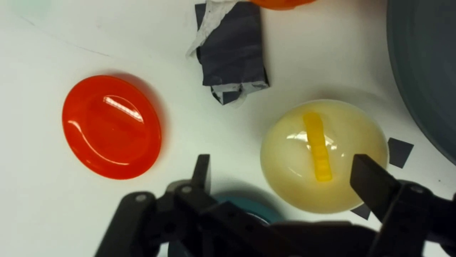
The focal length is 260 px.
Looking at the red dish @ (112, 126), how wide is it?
97 mm
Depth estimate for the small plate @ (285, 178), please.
185 mm
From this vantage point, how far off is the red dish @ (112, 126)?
239 mm
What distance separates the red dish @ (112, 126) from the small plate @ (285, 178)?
160 mm
